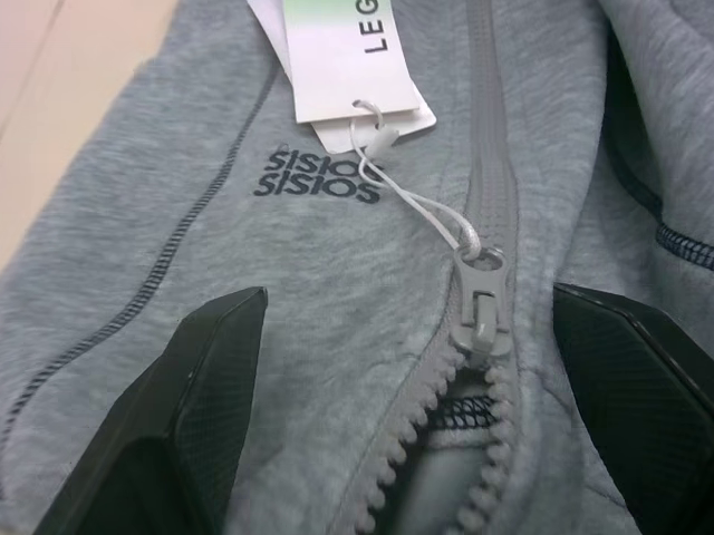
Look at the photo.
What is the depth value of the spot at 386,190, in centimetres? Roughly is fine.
12

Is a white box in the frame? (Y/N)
N

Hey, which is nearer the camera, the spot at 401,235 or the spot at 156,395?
spot at 156,395

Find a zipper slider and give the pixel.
481,318

